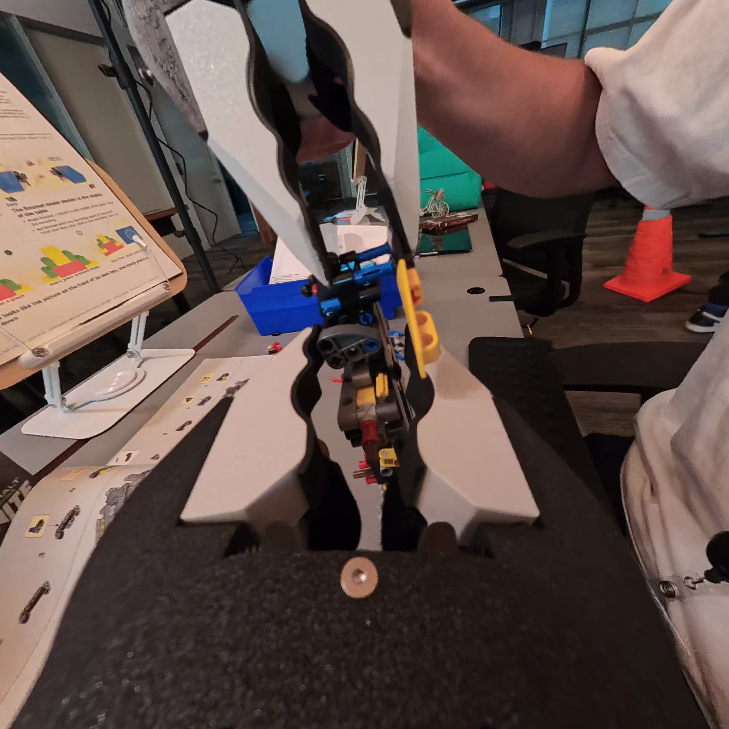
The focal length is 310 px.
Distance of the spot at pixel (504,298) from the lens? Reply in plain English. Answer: The distance from the camera to the spot at pixel (504,298) is 57.3cm.
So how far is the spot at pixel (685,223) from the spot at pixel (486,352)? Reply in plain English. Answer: The spot at pixel (685,223) and the spot at pixel (486,352) sit about 377.1cm from each other.
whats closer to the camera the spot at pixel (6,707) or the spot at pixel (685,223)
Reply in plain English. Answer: Between the spot at pixel (6,707) and the spot at pixel (685,223), the one closer to the camera is the spot at pixel (6,707).
